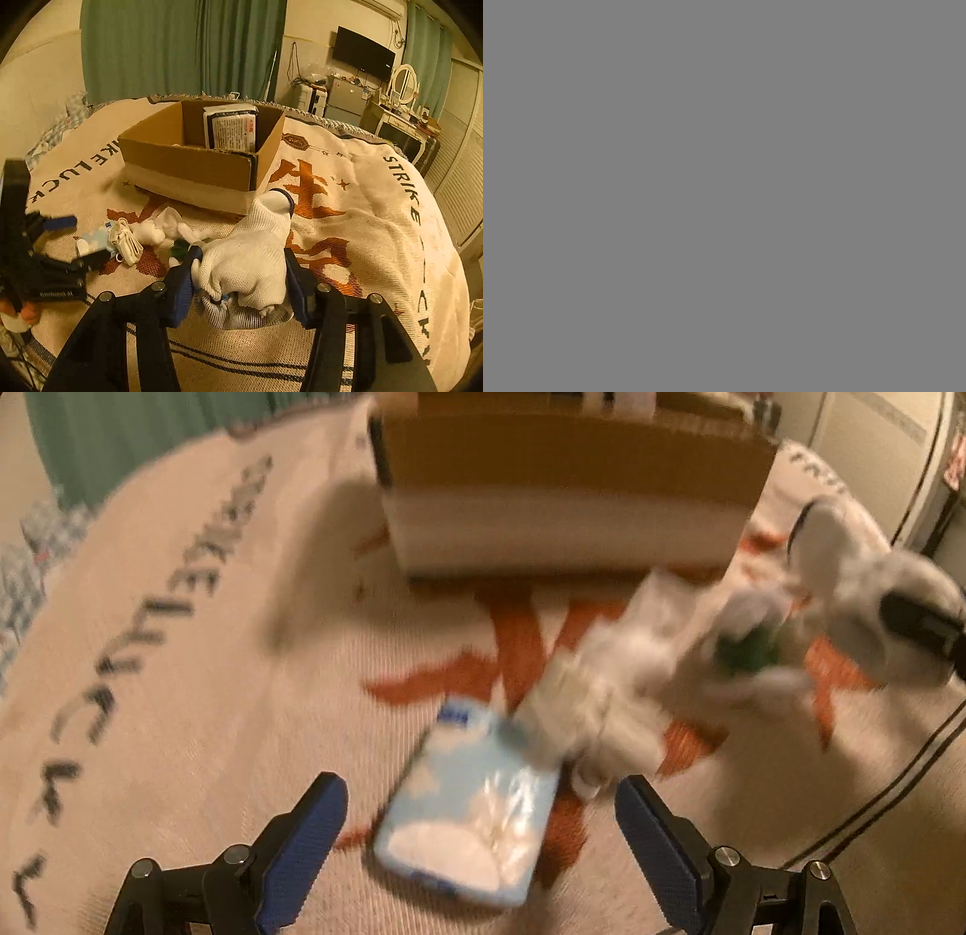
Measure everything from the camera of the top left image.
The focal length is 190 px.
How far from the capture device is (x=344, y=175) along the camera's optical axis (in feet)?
1.159

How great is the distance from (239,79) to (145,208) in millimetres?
2106

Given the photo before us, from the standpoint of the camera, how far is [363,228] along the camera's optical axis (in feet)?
0.669

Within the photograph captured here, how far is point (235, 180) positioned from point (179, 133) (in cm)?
24.4

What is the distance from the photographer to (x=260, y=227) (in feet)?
0.391

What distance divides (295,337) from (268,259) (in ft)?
0.299

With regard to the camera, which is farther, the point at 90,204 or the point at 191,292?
the point at 90,204

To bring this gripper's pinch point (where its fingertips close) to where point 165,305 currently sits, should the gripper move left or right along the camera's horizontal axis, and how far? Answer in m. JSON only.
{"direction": "left", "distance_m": 0.032}

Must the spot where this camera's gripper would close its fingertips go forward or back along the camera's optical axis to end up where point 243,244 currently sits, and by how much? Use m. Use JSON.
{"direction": "back", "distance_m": 0.029}

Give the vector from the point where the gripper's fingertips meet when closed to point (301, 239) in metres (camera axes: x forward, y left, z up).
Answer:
(0.123, -0.083, -0.017)

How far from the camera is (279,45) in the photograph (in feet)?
4.647

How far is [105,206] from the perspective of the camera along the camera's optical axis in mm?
263

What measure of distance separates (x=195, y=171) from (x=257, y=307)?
16.6cm

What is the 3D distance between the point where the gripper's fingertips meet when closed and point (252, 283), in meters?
0.046

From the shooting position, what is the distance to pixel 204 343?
13.4 centimetres

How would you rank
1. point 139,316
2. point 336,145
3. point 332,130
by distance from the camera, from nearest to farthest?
1. point 139,316
2. point 336,145
3. point 332,130

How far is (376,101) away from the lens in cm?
136.5

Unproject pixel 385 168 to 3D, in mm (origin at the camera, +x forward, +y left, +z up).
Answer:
(321, -320, 76)

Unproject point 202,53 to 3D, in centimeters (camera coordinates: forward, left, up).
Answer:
(154.9, 44.7, 167.3)

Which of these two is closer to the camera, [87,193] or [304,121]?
[87,193]

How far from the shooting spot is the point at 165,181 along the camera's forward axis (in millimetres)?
235

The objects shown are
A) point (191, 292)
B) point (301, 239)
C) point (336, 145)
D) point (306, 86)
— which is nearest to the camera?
point (191, 292)

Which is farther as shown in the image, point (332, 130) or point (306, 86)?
point (306, 86)

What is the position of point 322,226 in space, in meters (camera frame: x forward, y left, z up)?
(0.265, -0.123, -0.037)

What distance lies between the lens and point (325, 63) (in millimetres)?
1392

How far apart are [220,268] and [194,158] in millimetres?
140

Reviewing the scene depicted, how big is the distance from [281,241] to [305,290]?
0.149 feet
